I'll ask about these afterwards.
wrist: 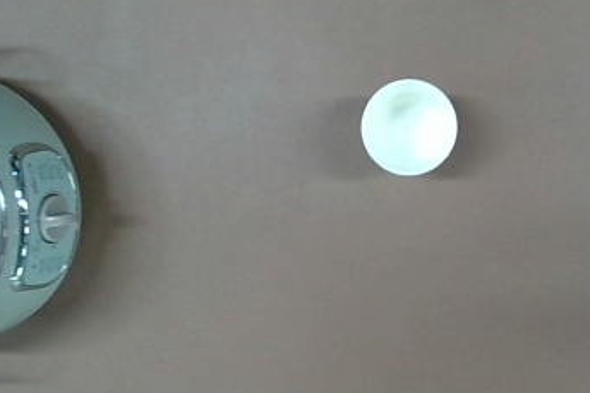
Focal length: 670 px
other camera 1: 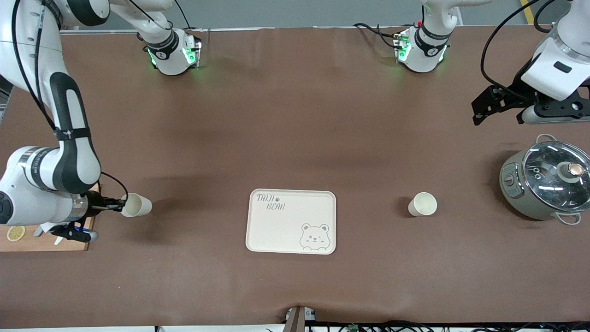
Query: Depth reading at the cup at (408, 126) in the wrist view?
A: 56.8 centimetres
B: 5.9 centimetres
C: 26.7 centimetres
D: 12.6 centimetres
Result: A
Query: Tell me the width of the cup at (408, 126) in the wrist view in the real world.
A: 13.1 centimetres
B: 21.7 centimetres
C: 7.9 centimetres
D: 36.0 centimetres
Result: C
